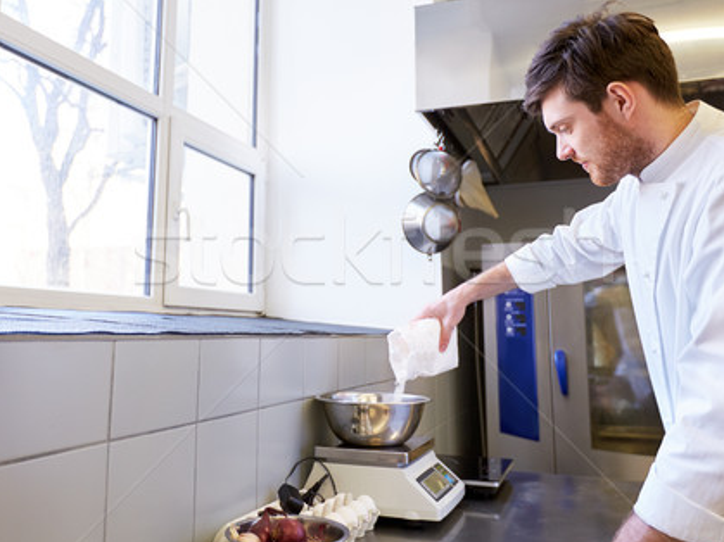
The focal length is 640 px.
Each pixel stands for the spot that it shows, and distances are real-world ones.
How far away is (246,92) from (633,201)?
1.48 metres

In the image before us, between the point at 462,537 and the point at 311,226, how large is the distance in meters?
1.30

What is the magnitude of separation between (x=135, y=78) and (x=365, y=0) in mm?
904

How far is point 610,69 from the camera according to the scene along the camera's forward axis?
986 mm

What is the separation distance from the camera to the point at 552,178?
266cm

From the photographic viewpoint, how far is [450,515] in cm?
120

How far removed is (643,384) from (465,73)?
45.8 inches

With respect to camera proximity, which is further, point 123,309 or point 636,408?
point 636,408

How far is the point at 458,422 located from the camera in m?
2.39

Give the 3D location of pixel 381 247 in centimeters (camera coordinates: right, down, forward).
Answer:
(6, -8, 209)

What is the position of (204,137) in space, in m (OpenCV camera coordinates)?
(-0.47, -0.40, 1.88)

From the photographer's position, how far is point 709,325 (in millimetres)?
785

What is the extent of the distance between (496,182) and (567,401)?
101 centimetres

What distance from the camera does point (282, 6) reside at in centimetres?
232

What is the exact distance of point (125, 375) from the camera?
0.80m

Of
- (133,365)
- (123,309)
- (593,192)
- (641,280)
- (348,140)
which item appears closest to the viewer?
(133,365)

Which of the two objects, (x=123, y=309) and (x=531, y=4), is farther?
(x=531, y=4)

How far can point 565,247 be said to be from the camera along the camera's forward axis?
1.41 meters

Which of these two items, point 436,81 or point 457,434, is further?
point 457,434

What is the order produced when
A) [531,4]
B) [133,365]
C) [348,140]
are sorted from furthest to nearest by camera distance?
[348,140]
[531,4]
[133,365]

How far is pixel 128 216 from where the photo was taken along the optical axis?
163 cm

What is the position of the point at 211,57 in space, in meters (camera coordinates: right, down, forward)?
(-0.48, -0.68, 2.02)

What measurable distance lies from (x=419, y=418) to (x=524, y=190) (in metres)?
1.75
